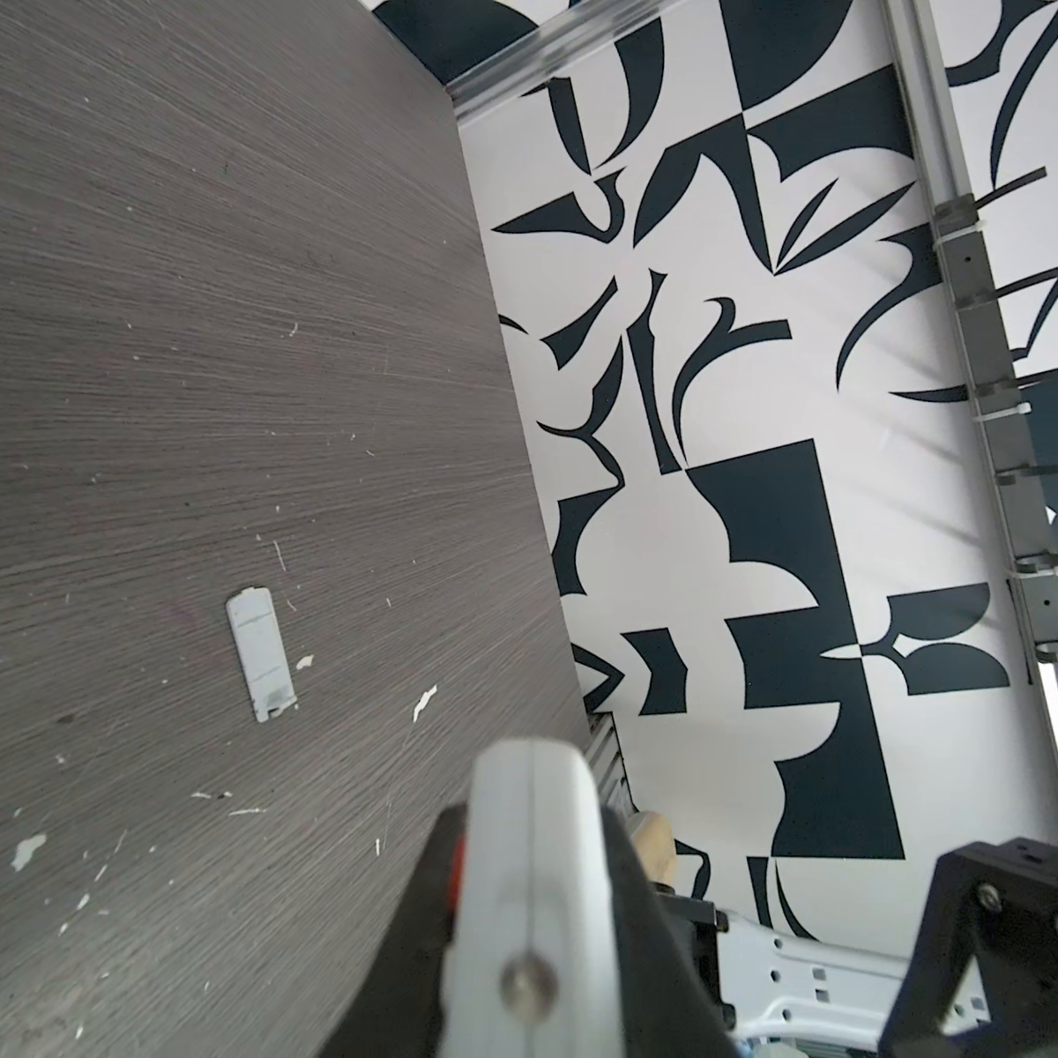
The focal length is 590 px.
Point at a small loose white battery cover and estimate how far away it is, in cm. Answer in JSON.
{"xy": [260, 658], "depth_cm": 30.2}
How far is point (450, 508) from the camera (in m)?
0.501
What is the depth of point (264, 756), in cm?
29.5
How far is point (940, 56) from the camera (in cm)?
52.6
